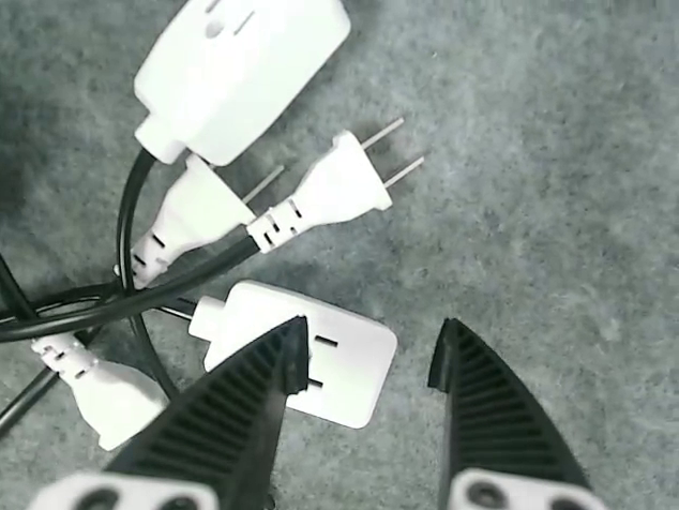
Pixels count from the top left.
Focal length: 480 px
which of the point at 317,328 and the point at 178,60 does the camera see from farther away point at 317,328
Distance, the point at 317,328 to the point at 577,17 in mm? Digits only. 118
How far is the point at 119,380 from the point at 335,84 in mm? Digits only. 107
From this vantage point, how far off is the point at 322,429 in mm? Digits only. 163
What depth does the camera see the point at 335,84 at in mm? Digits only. 140
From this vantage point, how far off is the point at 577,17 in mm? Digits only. 141
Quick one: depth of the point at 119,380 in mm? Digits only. 142
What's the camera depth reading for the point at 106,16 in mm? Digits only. 132
